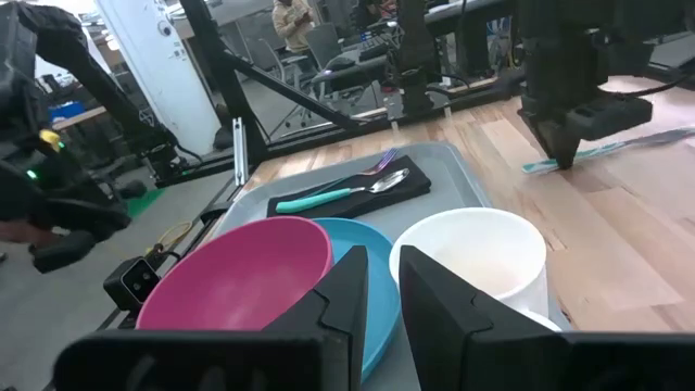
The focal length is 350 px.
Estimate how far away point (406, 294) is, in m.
0.093
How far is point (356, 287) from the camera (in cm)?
7.5
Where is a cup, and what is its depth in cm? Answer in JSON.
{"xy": [478, 262], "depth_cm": 24.1}
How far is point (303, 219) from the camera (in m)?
0.310
